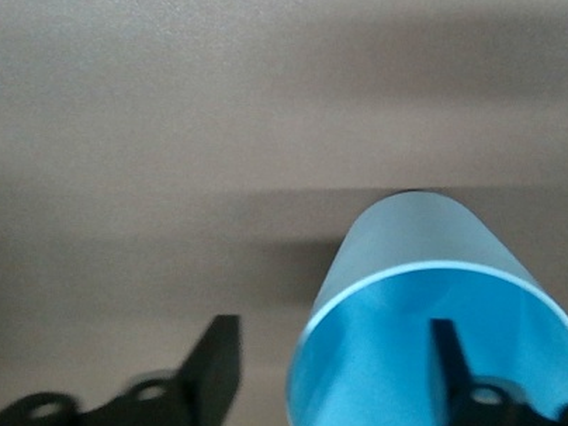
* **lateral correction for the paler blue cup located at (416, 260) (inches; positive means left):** -0.9
